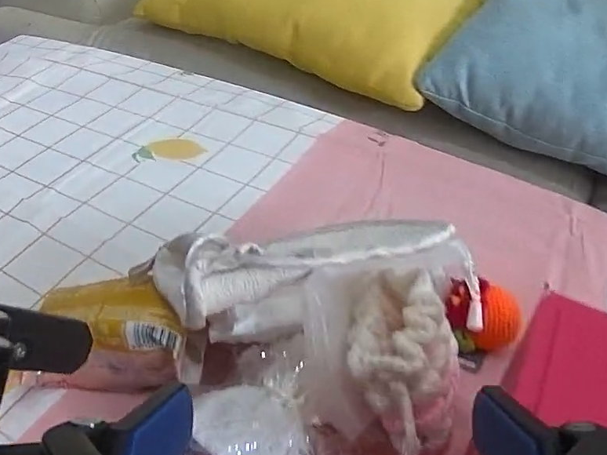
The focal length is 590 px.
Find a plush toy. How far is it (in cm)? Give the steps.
Location: (502, 315)
Opposite edges: (481, 278), (486, 351)
Size in the image = √((486 - 481)² + (351 - 278)²) = 73 px
Physical size ≈ 4.8 cm
Distance from the camera = focal length × physical size / size in the image = 590 × 4.8 / 73 = 38.8 cm
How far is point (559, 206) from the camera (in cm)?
52.5
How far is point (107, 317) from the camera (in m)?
0.299
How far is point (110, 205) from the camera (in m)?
0.451
